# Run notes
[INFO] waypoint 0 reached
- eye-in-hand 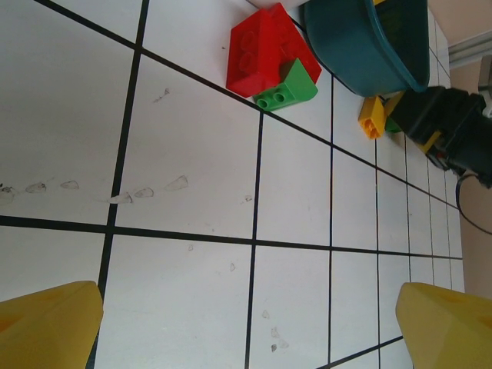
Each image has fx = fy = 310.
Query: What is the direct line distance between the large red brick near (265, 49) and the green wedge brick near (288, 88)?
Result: 1.2 inches
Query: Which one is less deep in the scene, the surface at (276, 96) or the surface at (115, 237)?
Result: The surface at (115, 237)
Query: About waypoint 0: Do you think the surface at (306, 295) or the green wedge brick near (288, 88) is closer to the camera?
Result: The green wedge brick near (288, 88)
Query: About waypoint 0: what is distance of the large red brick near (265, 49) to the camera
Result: 7.6 inches
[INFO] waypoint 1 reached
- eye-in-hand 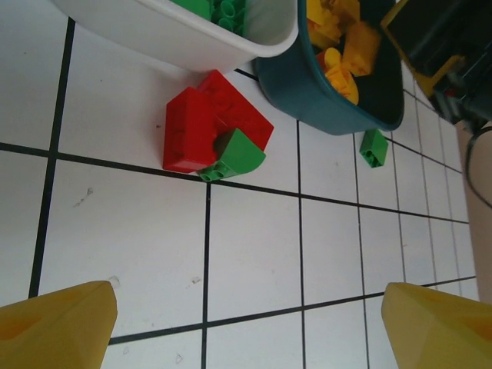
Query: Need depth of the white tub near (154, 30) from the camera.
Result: 6.7 inches
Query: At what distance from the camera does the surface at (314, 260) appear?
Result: 11.2 inches
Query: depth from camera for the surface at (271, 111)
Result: 10.9 inches
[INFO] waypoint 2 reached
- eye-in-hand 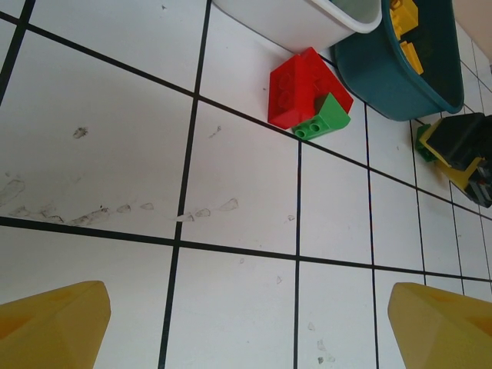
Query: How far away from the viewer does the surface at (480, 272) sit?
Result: 17.0 inches
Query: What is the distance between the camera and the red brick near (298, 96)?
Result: 8.8 inches
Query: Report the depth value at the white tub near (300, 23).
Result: 9.2 inches
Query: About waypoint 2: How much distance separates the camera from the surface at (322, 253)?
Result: 9.9 inches
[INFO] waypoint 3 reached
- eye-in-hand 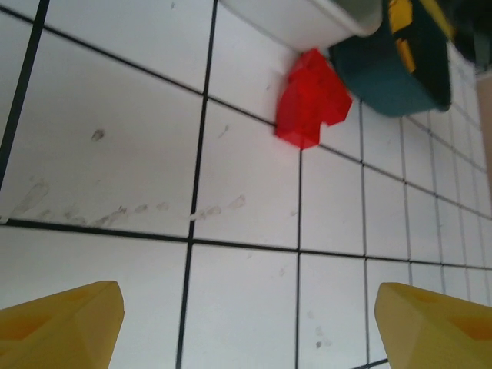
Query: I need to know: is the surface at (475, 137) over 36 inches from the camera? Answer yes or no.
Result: No
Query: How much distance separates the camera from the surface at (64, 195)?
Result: 5.9 inches
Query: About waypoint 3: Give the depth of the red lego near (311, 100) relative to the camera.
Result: 9.5 inches
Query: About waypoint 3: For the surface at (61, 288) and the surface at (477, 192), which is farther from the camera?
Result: The surface at (477, 192)
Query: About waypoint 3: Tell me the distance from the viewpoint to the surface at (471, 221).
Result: 21.1 inches
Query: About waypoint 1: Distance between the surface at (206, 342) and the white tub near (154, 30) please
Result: 7.8 inches
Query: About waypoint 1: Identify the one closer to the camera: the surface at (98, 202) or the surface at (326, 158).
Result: The surface at (98, 202)
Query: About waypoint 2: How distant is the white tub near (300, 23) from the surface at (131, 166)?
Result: 6.6 inches
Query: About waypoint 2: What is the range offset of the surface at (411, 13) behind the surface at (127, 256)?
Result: 8.4 inches
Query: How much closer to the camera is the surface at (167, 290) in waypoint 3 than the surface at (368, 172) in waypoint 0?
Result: 6.9 inches
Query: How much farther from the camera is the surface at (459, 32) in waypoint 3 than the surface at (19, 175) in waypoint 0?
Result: 2.5 inches
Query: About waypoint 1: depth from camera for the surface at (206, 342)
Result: 8.0 inches
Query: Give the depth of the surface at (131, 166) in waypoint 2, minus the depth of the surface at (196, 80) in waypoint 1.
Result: -2.2 inches
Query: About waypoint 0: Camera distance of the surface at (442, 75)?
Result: 25.2 inches
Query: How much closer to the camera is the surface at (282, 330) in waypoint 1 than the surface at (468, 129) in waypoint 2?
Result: 3.0 inches
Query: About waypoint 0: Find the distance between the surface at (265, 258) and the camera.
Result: 8.7 inches
